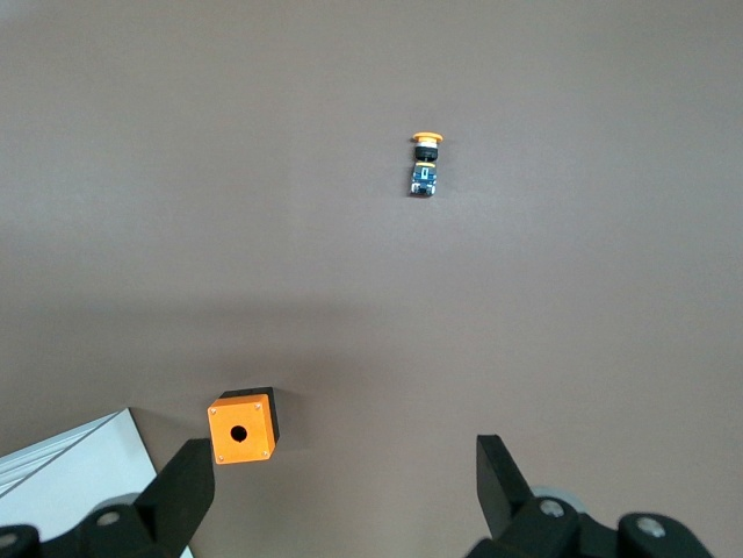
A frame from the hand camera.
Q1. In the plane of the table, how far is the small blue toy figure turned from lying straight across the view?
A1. Roughly 83 deg.

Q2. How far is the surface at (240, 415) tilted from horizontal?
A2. Roughly 2 deg.

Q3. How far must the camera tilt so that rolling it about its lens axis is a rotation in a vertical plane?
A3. Roughly 85 deg.

